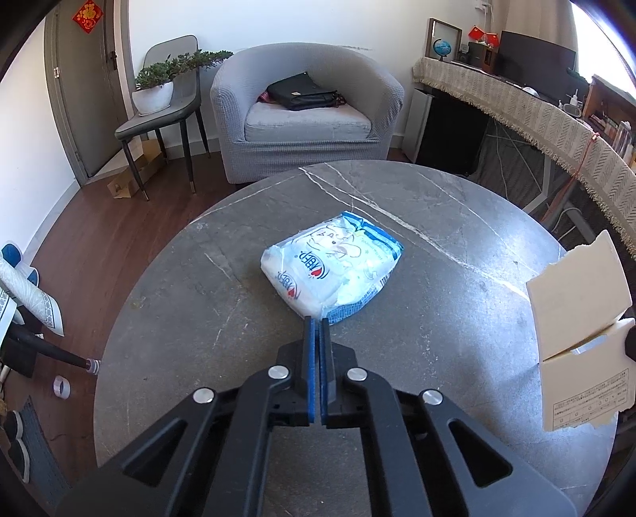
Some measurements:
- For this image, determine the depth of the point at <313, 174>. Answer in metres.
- 0.23m
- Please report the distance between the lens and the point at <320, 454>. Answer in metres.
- 0.09m
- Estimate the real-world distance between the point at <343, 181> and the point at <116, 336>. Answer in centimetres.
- 23cm
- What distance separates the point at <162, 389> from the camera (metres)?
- 0.10m
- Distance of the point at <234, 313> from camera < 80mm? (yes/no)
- No
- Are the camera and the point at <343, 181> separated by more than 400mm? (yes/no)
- No
